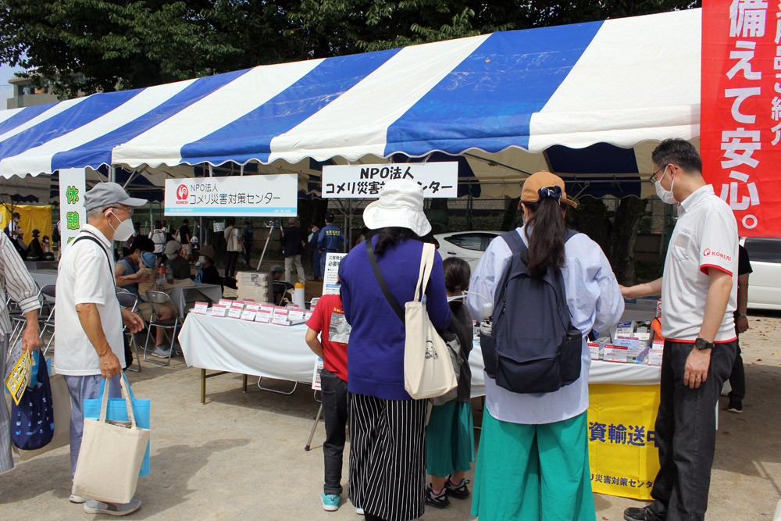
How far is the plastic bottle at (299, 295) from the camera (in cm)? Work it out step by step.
Endpoints: (298, 281), (299, 308)
Real size ≈ 22.1 cm
Size in the image = √((299 − 298)² + (308 − 281)²) = 27 px
Focal length ≈ 560 px
Distance from the camera = focal length × real size ÷ size in the image = 560 × 22.1 ÷ 27 = 458.4 cm
